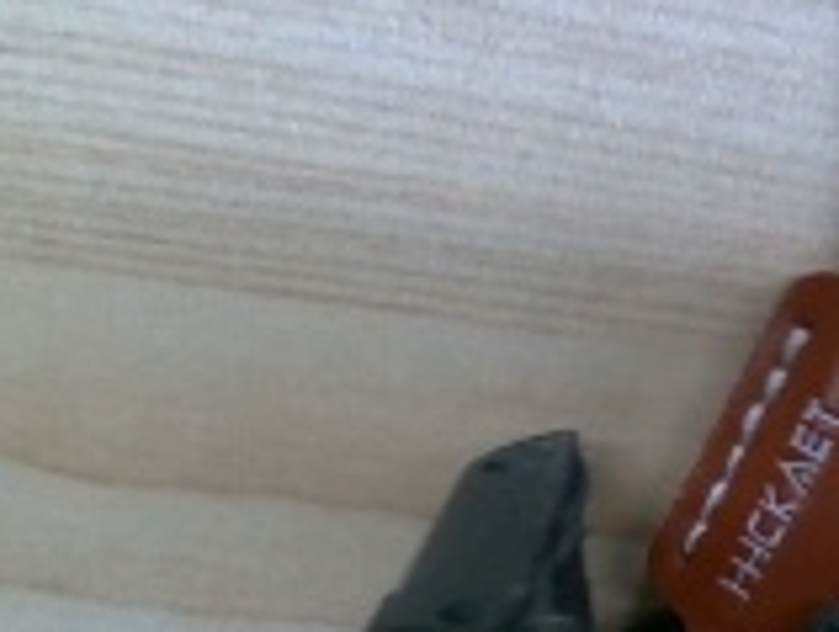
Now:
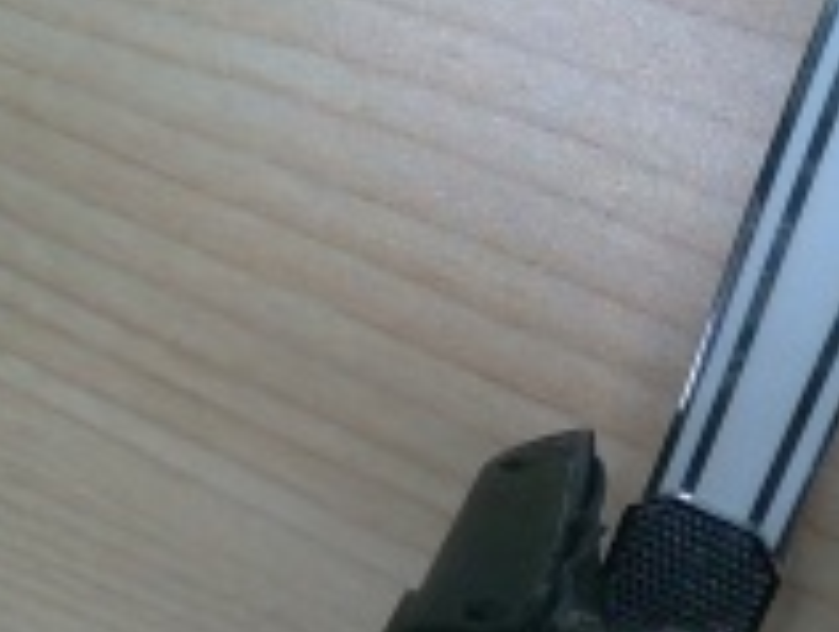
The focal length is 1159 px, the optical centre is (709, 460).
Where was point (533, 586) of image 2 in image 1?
on the gripper
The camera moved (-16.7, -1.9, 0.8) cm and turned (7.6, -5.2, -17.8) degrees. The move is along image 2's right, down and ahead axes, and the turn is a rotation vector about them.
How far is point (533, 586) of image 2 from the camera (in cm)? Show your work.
Match in image 1: it moves with the camera, so can't triangulate
Estimated depth ≈ 7.3 cm
